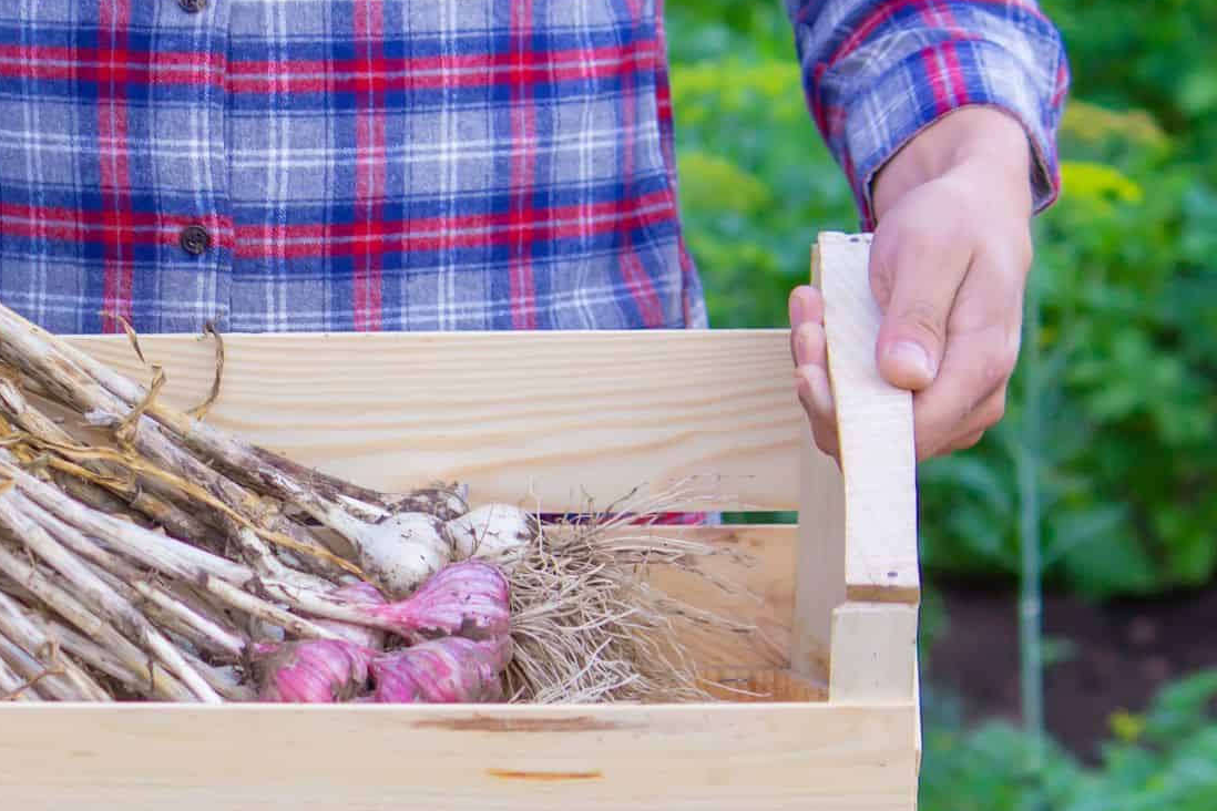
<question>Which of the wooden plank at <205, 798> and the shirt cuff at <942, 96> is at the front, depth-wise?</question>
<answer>wooden plank</answer>
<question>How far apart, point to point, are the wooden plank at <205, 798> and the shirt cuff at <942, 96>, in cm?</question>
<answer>42.0</answer>
